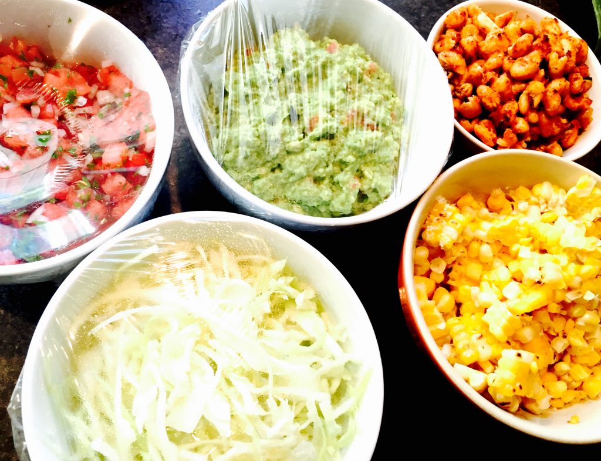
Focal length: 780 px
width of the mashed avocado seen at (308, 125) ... 11.1cm
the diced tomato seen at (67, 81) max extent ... 2.6cm
